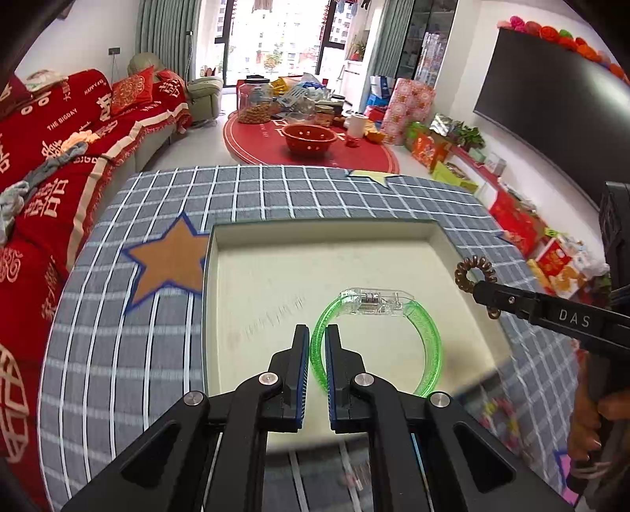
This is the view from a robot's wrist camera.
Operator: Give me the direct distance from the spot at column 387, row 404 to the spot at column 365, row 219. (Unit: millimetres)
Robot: My estimate is 258 millimetres.
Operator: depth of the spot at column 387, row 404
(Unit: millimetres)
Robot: Depth: 66 millimetres.
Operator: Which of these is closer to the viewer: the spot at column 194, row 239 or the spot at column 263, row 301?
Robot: That would be the spot at column 263, row 301.
